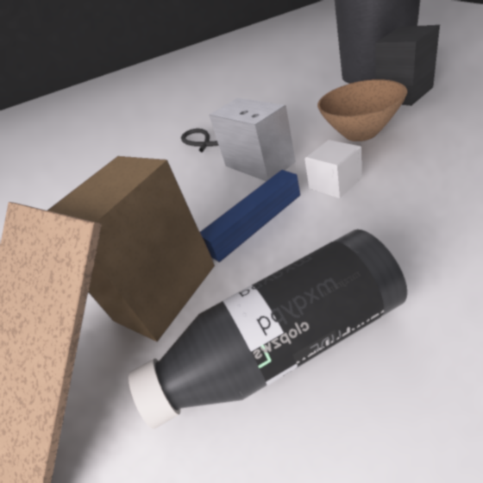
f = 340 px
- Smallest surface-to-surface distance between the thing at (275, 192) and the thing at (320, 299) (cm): 6.6
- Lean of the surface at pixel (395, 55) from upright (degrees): 0
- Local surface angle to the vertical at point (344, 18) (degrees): 2
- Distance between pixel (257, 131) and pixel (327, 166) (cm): 7.0
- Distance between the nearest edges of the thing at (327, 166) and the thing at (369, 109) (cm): 3.0
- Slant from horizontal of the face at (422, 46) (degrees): 90
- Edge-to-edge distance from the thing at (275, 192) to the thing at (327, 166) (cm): 1.1
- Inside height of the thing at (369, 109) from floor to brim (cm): 3.2
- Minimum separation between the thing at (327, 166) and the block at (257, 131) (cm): 4.2
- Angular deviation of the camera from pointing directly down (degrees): 50
